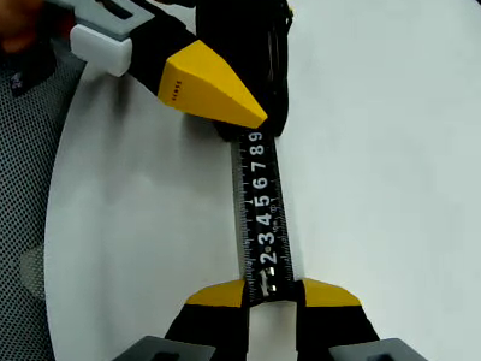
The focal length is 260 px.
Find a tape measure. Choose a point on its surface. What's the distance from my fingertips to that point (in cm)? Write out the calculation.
Where the fingertips would meet: at (279, 270), depth: about 12.5 cm
Tape measure: at (261, 217), depth: about 11.6 cm
Forward = object depth - fingertip depth = 11.6 - 12.5 = -0.9 cm
Right of the fingertips: about -0.9 cm
Down from the fingertips: about -3.2 cm
Distance = sqrt(forward^2 + right^2 + down^2) = sqrt((-0.9)^2 + (-0.9)^2 + (-3.2)^2) = 3.4 cm
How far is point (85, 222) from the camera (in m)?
0.139
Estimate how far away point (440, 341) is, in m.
0.103
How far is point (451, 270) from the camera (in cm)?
12.3
